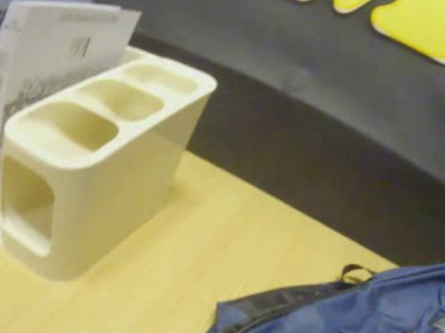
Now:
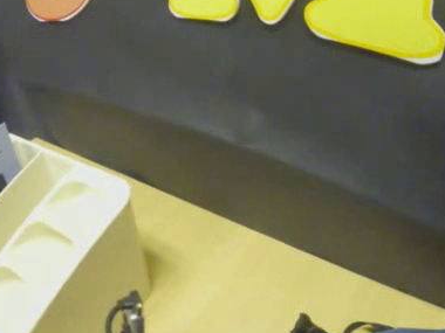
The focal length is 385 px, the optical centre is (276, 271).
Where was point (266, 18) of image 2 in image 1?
[340, 7]
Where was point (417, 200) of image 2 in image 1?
[420, 156]
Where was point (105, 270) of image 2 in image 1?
[171, 140]
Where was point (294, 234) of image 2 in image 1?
[293, 186]
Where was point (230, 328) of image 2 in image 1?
[245, 247]
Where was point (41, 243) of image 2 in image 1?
[108, 104]
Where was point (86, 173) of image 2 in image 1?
[163, 63]
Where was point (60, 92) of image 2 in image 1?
hidden
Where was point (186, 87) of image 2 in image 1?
[242, 42]
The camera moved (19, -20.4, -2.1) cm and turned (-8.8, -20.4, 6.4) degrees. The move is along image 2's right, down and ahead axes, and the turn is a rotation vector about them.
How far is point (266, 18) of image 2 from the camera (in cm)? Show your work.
Same point in image 1: (340, 7)
Lens distortion: too large to triangulate
Depth by eye ~ 34.2 cm
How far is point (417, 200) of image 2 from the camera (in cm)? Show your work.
Same point in image 1: (420, 156)
Lens distortion: too large to triangulate
Depth by eye ~ 40.0 cm
